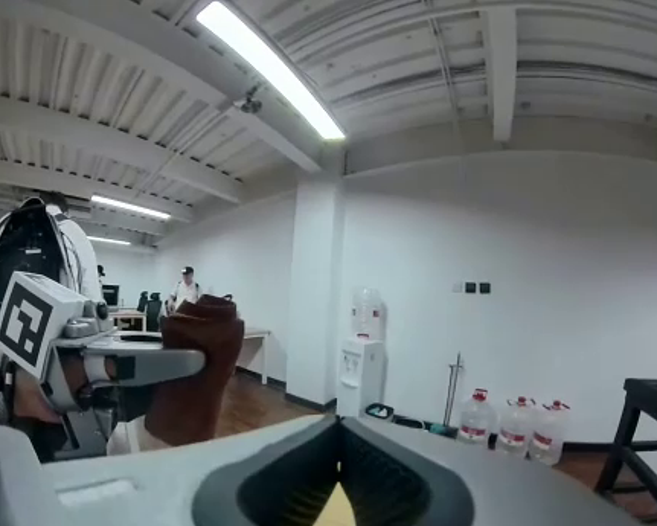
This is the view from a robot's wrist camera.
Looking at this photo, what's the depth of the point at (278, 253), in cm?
303.1 centimetres.
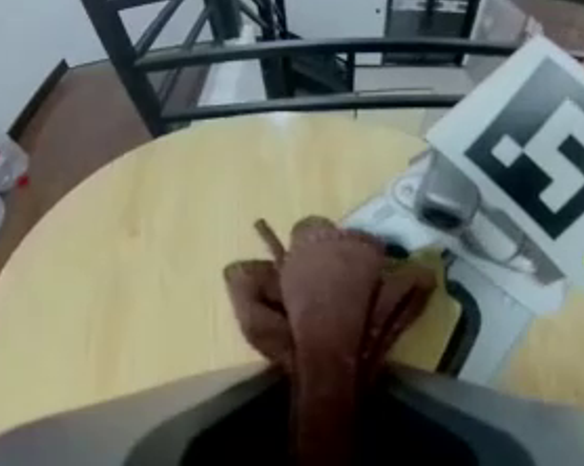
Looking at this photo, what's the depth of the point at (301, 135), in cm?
34.1 centimetres.
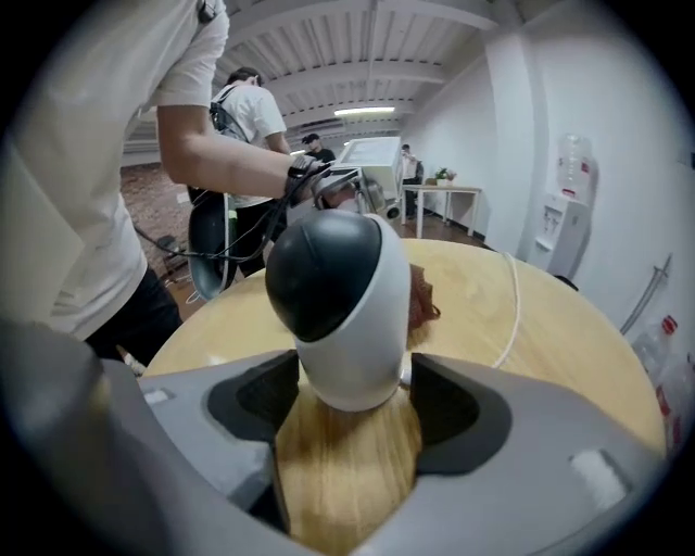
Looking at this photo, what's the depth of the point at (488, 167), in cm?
156.1 centimetres.
